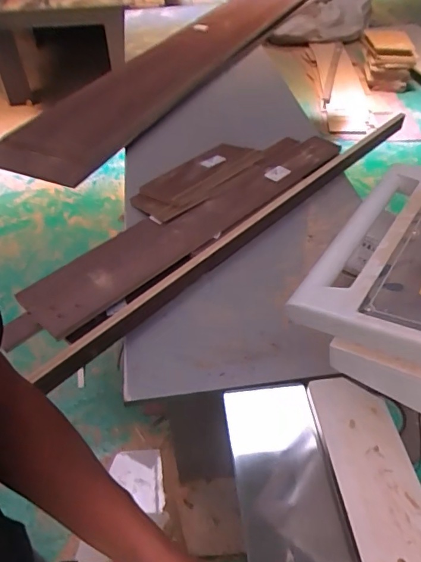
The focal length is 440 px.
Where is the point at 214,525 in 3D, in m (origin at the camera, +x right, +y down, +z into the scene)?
(0.012, 0.769, 1.397)

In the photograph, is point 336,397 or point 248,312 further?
point 248,312

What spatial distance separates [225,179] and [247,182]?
0.195ft

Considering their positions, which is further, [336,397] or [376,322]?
[336,397]

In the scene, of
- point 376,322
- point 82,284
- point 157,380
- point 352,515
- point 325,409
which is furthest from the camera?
point 82,284

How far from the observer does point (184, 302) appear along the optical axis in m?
0.89

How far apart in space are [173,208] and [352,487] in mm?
697

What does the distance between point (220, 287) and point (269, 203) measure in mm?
261

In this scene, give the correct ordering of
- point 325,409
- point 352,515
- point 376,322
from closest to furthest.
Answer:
point 376,322 → point 352,515 → point 325,409

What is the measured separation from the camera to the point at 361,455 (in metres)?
0.63

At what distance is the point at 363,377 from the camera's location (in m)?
0.44

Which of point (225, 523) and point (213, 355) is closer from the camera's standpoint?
point (213, 355)

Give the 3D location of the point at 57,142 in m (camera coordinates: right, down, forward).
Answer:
(-0.437, -0.396, 1.271)

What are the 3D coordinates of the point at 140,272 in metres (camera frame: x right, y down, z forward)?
(-0.138, -0.016, 0.878)

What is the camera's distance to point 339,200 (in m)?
1.09

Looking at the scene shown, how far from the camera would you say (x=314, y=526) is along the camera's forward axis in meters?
0.81

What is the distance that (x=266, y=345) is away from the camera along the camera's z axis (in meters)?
0.81

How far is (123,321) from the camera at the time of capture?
0.84 meters

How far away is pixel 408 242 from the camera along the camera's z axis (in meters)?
0.49

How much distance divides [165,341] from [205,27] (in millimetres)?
1894

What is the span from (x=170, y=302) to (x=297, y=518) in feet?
1.55

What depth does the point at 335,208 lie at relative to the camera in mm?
1068

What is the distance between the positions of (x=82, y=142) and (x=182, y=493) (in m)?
1.15
